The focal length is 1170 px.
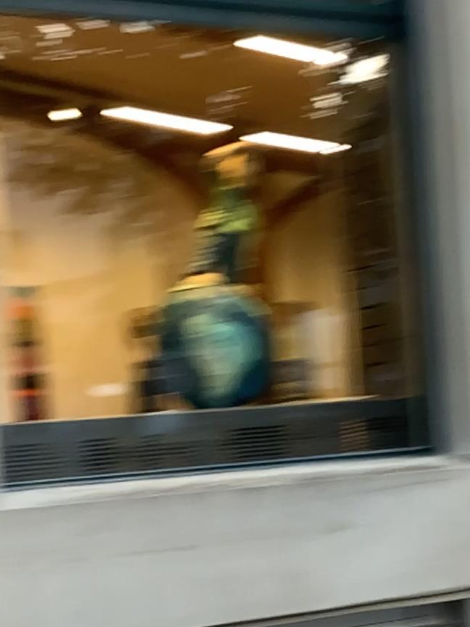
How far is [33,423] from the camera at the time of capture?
3003 millimetres

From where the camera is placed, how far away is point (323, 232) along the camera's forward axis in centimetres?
379

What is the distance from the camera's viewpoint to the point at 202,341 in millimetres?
3497

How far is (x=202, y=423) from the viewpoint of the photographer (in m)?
3.43

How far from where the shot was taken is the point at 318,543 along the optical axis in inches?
124

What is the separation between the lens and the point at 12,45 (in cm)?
304

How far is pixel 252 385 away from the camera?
11.9ft

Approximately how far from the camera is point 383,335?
12.6ft

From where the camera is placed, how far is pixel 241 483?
312cm
